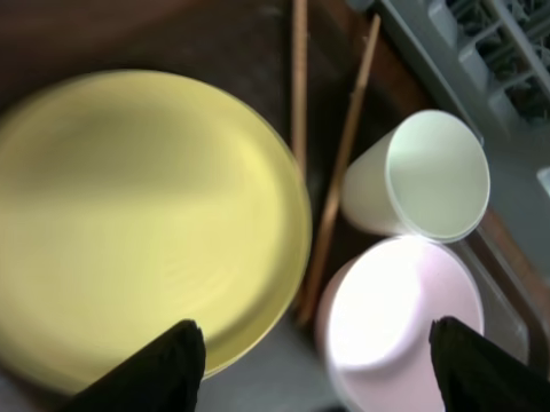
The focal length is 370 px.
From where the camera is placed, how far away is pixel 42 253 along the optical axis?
22.5 cm

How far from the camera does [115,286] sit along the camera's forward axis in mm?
232

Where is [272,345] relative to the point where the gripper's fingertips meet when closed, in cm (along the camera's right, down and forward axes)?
(-1.0, 6.1, 15.9)

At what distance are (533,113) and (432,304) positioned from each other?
0.512ft

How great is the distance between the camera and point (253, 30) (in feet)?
0.925

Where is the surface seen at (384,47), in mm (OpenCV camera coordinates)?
(94, -137, 312)

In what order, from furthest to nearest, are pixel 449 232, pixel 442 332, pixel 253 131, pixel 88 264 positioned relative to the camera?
pixel 253 131
pixel 88 264
pixel 449 232
pixel 442 332

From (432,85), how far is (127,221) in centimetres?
25.2

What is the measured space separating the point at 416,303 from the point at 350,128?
0.470 ft

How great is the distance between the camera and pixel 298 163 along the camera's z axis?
26.3 centimetres

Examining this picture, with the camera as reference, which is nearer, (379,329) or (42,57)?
(42,57)

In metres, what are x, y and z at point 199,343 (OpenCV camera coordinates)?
(-0.019, 0.036, 0.099)

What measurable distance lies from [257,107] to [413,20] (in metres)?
0.135

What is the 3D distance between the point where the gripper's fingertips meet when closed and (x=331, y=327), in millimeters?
147

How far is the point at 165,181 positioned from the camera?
0.249 meters

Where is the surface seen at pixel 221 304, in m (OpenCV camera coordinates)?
(-0.034, 0.064, 0.247)

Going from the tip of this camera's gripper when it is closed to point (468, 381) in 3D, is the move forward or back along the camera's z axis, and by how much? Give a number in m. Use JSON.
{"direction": "back", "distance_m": 0.023}

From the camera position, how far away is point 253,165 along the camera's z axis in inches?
10.31

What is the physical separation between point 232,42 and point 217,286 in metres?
0.175

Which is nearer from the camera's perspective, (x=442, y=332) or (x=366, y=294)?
(x=442, y=332)

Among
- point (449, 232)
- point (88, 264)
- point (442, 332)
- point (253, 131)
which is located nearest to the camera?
point (442, 332)

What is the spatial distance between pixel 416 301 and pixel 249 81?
0.207 m

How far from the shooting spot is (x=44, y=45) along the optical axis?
0.244m

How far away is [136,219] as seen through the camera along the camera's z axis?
0.791 ft

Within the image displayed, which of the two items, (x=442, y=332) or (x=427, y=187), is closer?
(x=442, y=332)

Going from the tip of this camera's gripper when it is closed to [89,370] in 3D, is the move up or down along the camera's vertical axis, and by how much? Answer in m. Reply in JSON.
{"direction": "down", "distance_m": 0.058}

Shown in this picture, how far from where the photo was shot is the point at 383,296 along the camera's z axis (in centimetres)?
27.3
